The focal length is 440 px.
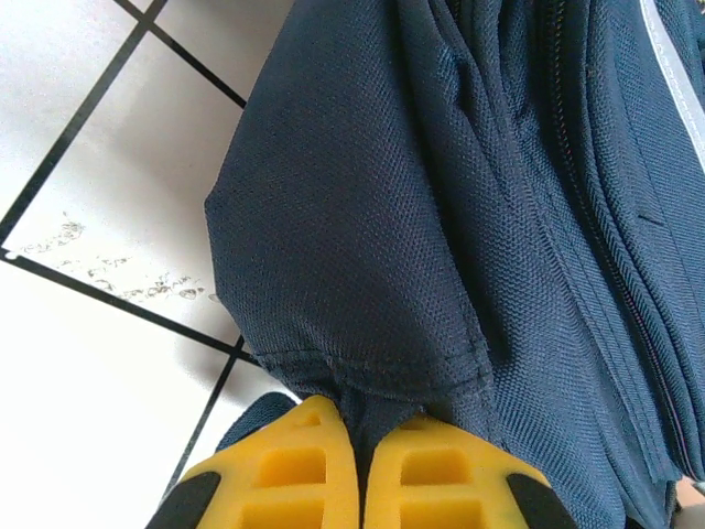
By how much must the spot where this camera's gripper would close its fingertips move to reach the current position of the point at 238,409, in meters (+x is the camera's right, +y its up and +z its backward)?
(-0.054, -0.033, -0.112)

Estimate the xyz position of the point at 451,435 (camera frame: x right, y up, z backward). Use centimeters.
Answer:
(1.7, -2.9, -7.4)

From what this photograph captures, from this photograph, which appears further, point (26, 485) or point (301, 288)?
point (26, 485)

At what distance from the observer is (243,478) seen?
63 mm

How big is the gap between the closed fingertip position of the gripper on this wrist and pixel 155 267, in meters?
0.121

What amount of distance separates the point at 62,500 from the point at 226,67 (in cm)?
18.4

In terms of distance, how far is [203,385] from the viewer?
194 millimetres

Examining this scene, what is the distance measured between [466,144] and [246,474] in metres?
0.065

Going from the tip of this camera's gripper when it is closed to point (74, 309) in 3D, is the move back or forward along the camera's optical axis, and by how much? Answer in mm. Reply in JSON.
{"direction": "forward", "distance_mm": 66}

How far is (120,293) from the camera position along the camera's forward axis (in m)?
0.169

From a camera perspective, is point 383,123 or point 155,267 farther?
point 155,267

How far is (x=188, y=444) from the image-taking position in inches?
7.52

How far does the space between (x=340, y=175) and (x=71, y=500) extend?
6.70 inches

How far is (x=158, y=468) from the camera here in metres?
0.183

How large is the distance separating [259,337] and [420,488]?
0.050 m

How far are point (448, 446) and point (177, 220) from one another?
149mm

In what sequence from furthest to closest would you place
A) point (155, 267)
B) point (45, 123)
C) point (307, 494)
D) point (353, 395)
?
1. point (155, 267)
2. point (45, 123)
3. point (353, 395)
4. point (307, 494)

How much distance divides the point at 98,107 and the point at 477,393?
0.538 ft

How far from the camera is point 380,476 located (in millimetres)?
63

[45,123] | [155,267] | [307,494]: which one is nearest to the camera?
[307,494]

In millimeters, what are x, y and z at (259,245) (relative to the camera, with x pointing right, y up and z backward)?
(-19, 4, -90)

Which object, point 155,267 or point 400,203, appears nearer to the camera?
point 400,203

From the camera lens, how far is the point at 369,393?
0.080 metres

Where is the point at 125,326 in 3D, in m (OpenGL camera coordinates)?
(-0.089, -0.024, -0.171)

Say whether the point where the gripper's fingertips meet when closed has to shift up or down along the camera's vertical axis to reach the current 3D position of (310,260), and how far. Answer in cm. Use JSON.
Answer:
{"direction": "up", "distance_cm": 3.5}

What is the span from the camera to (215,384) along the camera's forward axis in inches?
7.77

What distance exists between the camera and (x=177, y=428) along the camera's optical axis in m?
0.188
